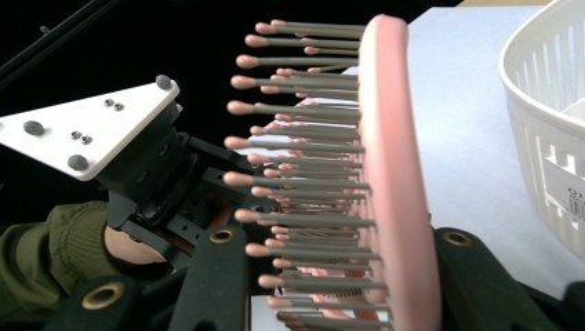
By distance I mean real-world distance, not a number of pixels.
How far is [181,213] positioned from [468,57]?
0.341 metres

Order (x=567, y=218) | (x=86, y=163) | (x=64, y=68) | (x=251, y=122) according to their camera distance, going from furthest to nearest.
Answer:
(x=251, y=122)
(x=64, y=68)
(x=567, y=218)
(x=86, y=163)

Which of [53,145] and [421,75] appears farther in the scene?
[421,75]

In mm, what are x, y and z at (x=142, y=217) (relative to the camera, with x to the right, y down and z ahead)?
(-82, 29, 164)

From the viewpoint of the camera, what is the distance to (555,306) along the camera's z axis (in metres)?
0.060

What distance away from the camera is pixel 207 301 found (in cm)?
5.5

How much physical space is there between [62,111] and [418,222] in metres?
0.157

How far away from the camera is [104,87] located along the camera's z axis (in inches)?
34.05

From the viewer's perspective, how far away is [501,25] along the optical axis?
1.126 ft

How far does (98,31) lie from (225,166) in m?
0.852

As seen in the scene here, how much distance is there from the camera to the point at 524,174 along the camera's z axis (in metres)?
0.170

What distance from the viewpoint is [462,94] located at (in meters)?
0.296

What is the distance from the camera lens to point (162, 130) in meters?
0.151

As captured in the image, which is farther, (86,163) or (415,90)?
(415,90)

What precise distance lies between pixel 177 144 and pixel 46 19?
0.887 m

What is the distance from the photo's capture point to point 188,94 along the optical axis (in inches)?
37.52

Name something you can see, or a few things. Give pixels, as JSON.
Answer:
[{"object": "bristles", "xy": [304, 145]}]

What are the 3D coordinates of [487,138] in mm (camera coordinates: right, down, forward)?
(160, -22, 244)
